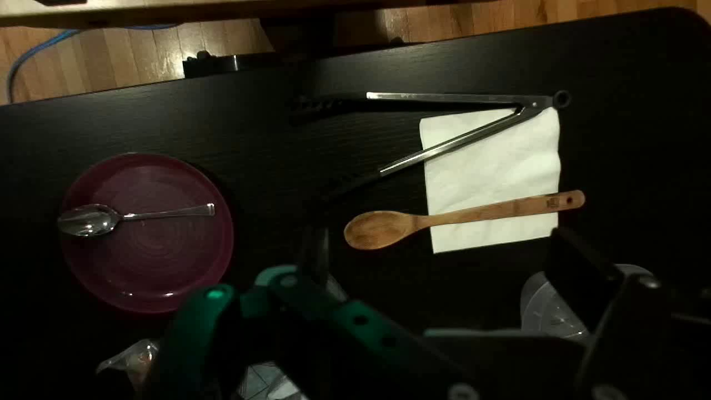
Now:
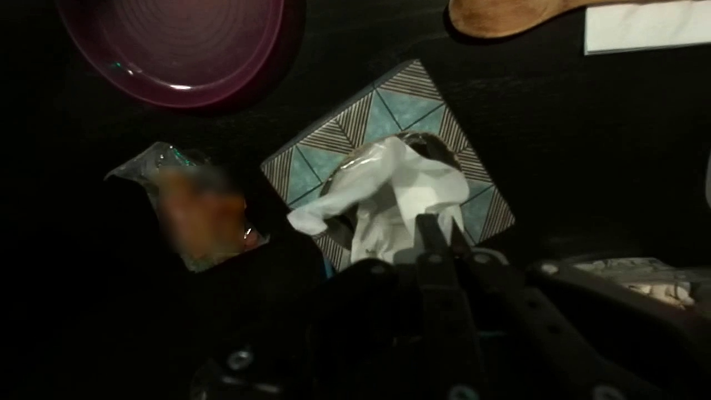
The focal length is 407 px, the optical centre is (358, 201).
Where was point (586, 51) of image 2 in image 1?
[434, 252]
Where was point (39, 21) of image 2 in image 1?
[43, 257]
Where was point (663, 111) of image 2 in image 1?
[488, 282]
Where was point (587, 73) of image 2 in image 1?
[437, 263]
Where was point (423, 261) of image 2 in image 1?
on the gripper
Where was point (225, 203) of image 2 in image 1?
hidden
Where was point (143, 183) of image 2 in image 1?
[127, 370]
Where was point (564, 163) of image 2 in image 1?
[433, 319]
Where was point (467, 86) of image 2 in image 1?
[363, 277]
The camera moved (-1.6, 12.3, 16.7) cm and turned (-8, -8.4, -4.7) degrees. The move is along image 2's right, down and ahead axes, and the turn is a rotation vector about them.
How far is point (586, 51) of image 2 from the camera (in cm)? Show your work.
Same point in image 1: (434, 252)
Lens distortion: small
Without the rotation = (434, 252) rotated by (8, 8.4, 4.7) degrees = (495, 204)
Parallax in y = 204 - 51 = 153 px
Pixels from centre = 204 - 201 = 3 px
Depth = (focal length * move down - pixels from centre * move ahead) / parallax = (407 * 12.3 - 3 * 16.7) / 153 = (5006.1 - 50.1) / 153 = 4956 / 153 = 32.4 cm
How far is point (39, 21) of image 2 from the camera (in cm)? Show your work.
Same point in image 1: (43, 257)
Lens distortion: small
Without the rotation = (43, 257) rotated by (8, 8.4, 4.7) degrees = (130, 176)
Parallax in y = 176 - 21 = 155 px
Pixels from centre = 176 - 201 = -25 px
Depth = (focal length * move down - pixels from centre * move ahead) / parallax = (407 * 12.3 - (-25) * 16.7) / 155 = (5006.1 - (-417.5)) / 155 = 5423.6 / 155 = 35.0 cm
